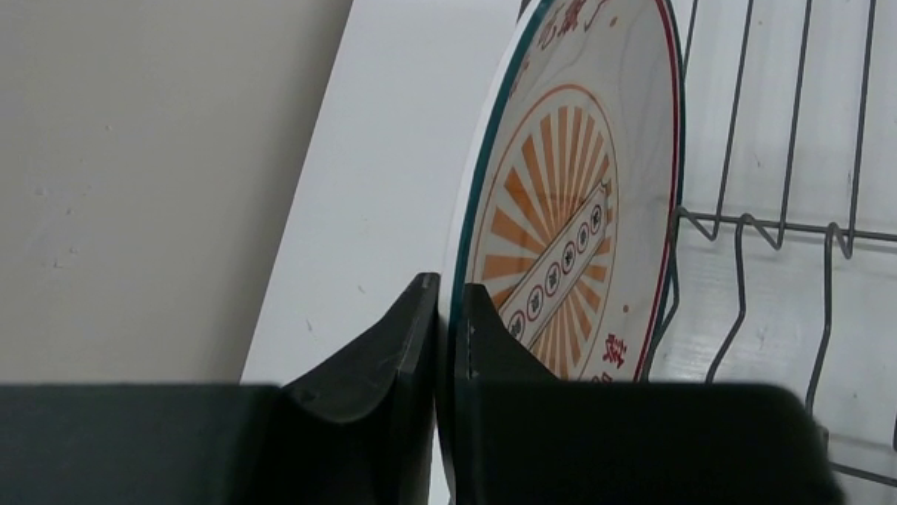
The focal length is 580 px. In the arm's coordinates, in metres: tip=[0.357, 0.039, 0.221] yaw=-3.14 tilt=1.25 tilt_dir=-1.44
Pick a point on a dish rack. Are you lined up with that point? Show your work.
Dish rack: pixel (814, 131)
Spot straight below the gripper: (593, 370)
Offset right in the picture ≈ 0.132 m
Offset up in the picture ≈ 0.124 m
Picture right, in the arm's axes = (cos(yaw), sin(yaw)) = (cos(-3.14), sin(-3.14)) = (-1.000, -0.002)
Picture up, in the arm's axes = (-sin(yaw), cos(yaw)) = (0.002, -1.000)
Move = offset right × picture right + offset up × picture up = 0.132 × (-1.000, -0.002) + 0.124 × (0.002, -1.000) = (-0.132, -0.124) m
Target = tip + move = (0.357, 0.039) + (-0.132, -0.124) = (0.225, -0.085) m
Distance to move = √((-0.132)² + (-0.124)²) = 0.181 m
Lined up (within 0.02 m)? 0.181 ≥ 0.02, so no
